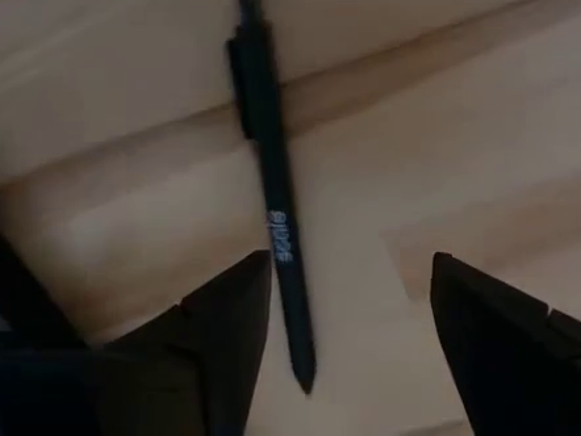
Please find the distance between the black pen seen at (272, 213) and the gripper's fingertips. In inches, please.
1.6 in
